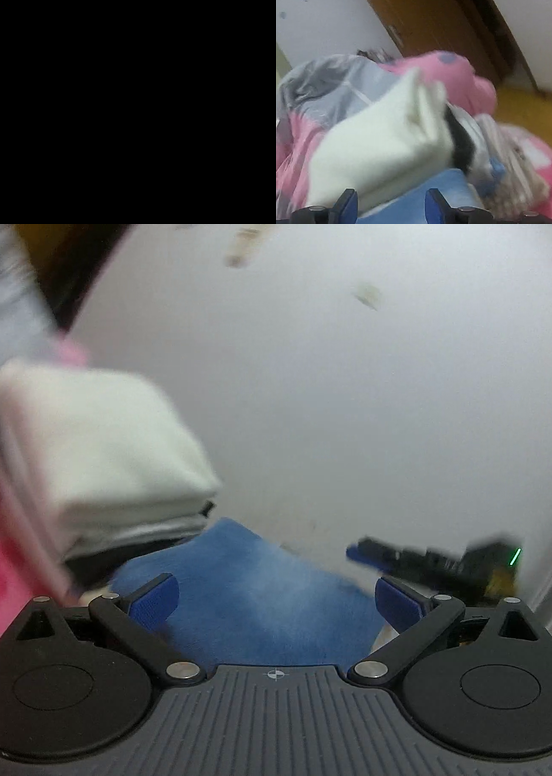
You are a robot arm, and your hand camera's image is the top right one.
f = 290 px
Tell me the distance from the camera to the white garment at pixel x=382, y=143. It's about 0.351 m away.
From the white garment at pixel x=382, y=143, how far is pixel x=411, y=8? About 2.212 m apart.
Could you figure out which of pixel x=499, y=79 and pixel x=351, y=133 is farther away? It's pixel x=499, y=79.
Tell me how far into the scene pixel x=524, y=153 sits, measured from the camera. 0.532 m from the camera.
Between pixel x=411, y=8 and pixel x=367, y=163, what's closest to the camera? Pixel x=367, y=163 sits closer.
